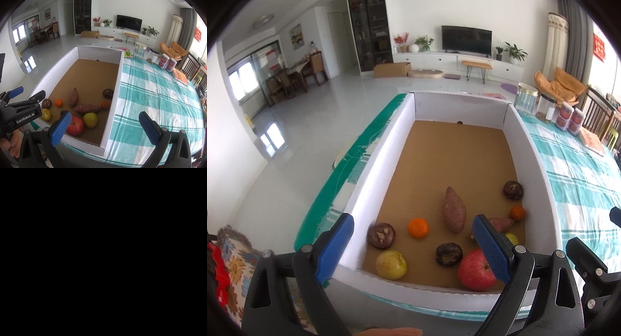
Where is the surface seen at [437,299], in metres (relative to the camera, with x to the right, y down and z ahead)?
(0.026, 0.129, 0.121)

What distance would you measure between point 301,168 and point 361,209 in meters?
1.506

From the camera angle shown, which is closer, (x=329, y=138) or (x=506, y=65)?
(x=329, y=138)

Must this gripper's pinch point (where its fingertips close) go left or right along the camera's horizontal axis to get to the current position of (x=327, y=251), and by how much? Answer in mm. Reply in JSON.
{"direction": "left", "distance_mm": 43}

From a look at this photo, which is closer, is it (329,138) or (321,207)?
(321,207)

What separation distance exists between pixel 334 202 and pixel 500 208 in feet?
1.153

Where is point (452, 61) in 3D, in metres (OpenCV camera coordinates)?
(0.700, -1.882, 2.197)

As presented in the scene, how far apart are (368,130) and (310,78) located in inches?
169.18

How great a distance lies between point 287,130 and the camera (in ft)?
6.142

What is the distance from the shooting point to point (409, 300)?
12.2 centimetres

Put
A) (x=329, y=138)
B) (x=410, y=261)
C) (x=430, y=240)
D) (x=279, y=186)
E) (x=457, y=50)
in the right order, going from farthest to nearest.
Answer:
1. (x=457, y=50)
2. (x=329, y=138)
3. (x=279, y=186)
4. (x=430, y=240)
5. (x=410, y=261)

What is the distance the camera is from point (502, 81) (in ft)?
6.990

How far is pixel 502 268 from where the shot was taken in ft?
0.198

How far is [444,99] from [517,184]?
303 millimetres

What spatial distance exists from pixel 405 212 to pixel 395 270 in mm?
120

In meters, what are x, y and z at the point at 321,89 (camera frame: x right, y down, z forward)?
(-2.010, -1.809, 2.803)

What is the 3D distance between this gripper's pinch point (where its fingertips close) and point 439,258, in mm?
138

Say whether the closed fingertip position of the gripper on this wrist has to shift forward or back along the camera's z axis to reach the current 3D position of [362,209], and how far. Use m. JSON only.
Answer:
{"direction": "forward", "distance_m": 0.095}

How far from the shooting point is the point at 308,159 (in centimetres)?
139.3

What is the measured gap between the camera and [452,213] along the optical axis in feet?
0.840

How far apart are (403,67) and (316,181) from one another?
2.239 m

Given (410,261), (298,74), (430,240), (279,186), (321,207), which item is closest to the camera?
(410,261)

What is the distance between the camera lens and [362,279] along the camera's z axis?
0.139m

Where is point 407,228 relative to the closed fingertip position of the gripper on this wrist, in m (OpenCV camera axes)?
(-0.007, 0.063, 0.128)

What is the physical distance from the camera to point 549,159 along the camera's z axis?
35.3cm

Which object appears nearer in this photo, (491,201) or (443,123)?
(491,201)

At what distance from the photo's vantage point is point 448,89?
1953mm
